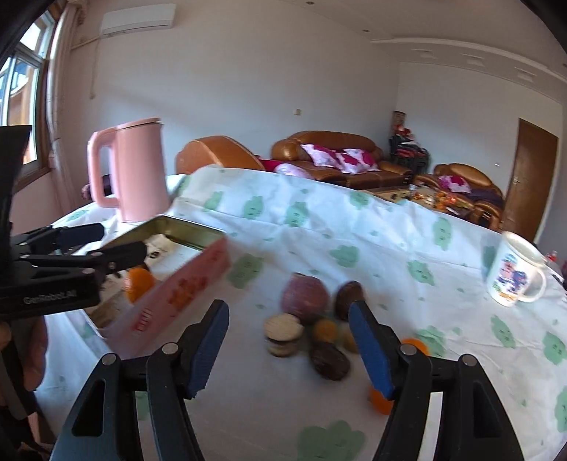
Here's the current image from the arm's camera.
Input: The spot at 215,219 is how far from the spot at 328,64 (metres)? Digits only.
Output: 3.38
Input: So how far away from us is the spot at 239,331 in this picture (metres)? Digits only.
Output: 0.20
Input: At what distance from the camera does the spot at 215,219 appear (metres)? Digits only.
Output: 0.42
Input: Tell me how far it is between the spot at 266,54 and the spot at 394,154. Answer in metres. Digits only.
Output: 2.80
